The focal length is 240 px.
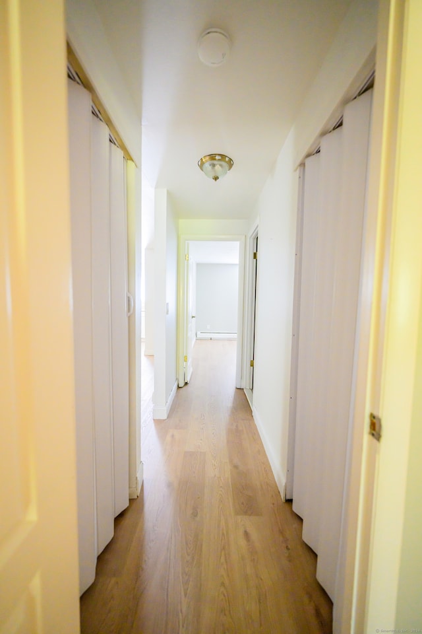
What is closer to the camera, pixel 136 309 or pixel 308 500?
pixel 308 500

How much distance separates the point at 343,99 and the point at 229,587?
2092 mm

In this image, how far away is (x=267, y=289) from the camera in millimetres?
2262

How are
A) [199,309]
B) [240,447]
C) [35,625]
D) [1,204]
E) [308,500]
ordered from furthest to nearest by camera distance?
[199,309] > [240,447] > [308,500] > [35,625] > [1,204]

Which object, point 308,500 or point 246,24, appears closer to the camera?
point 246,24

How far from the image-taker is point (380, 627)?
64 cm

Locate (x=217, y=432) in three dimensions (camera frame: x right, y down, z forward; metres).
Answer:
(0.07, 1.14, 2.43)

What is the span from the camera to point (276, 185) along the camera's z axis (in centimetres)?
194

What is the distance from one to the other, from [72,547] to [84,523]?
558mm

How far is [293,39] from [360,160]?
0.61 meters

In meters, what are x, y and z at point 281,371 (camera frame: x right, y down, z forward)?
(0.50, 0.38, 1.72)

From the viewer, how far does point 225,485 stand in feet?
5.63

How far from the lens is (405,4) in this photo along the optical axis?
1.74 feet

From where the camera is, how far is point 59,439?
0.54 m

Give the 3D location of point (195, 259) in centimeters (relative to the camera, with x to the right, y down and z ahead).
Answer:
(-42, -155, 659)

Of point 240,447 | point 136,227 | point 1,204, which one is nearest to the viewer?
point 1,204

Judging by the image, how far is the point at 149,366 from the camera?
4676mm

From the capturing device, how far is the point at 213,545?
1.28 metres

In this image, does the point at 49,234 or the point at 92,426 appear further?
the point at 92,426

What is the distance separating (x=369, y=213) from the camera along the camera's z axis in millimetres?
634

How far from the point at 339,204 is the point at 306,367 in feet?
2.68

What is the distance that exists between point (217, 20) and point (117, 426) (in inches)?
73.6

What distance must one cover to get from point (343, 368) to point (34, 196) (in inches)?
42.9
